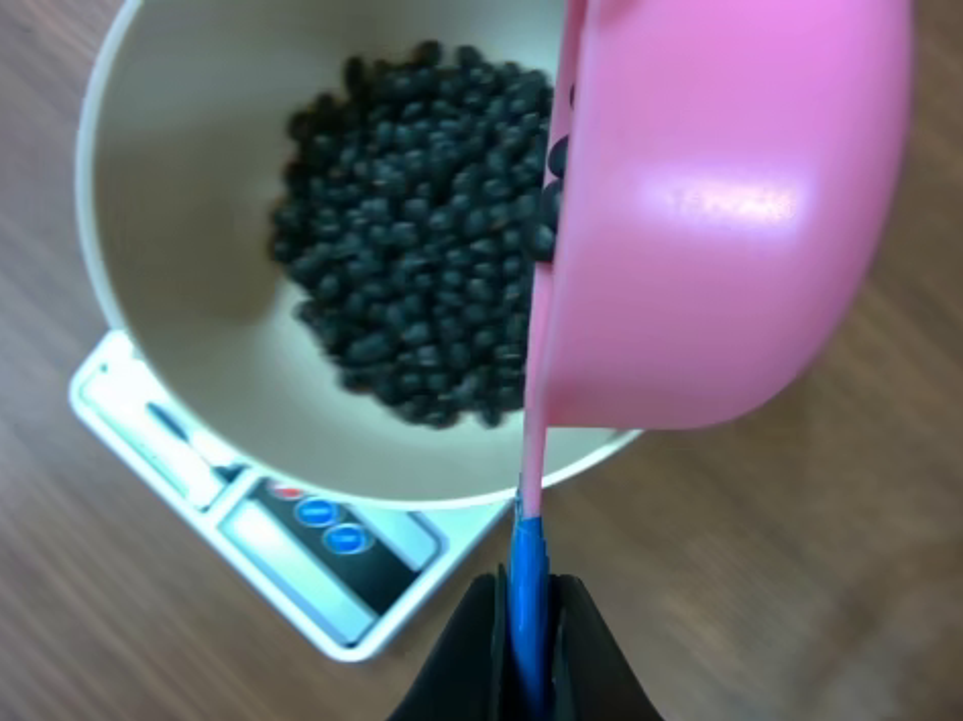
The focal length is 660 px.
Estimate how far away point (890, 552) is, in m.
0.25
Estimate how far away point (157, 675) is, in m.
0.26
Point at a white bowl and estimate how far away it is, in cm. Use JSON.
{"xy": [212, 64], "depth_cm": 18.7}
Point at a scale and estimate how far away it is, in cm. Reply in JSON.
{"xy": [347, 563], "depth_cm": 23.6}
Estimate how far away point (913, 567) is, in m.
0.25
